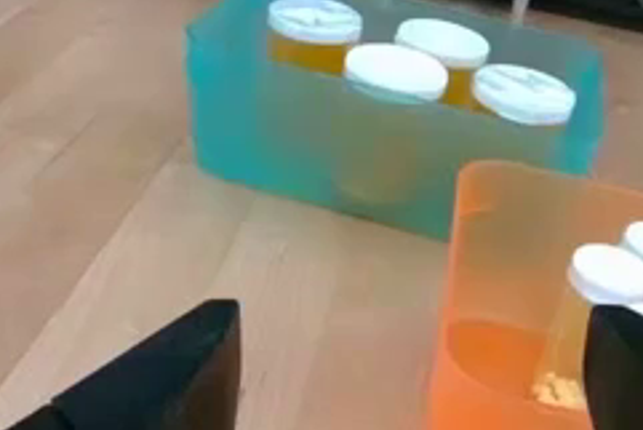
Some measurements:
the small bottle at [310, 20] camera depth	40.8 cm
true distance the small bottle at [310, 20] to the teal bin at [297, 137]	6.5 cm
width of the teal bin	17.5 cm
